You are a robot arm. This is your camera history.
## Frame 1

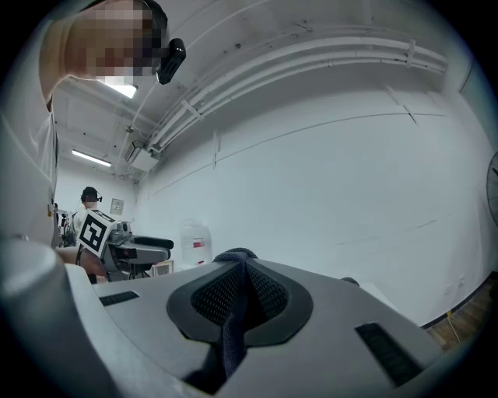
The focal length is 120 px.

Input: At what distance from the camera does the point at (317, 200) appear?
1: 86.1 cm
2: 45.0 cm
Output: 1
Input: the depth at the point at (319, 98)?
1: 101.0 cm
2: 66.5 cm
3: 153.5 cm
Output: 1
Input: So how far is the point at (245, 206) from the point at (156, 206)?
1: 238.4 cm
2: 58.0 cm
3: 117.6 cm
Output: 1
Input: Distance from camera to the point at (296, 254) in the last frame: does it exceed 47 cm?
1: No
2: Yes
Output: 2
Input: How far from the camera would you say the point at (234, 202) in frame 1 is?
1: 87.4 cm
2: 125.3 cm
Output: 2
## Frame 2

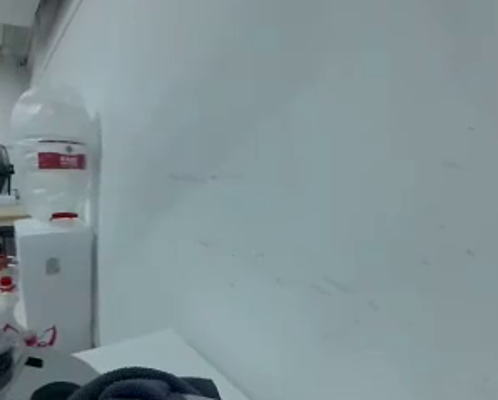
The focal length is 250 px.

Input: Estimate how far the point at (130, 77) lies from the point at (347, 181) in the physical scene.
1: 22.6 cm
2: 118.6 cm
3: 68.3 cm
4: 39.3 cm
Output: 3
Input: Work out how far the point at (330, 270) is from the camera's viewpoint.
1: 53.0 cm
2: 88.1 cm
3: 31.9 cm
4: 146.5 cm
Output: 3
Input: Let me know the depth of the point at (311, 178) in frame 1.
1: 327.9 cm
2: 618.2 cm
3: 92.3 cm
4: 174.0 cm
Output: 3
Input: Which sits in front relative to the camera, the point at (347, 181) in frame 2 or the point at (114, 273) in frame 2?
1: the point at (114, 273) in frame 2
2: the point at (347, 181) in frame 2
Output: 2
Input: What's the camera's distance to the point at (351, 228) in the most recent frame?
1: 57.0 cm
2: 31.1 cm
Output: 2
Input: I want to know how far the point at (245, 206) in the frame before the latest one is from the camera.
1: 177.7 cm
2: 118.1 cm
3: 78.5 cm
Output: 2
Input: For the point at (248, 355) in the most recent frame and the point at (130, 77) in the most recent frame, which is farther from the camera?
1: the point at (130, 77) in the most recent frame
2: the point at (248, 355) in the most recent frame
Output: 1
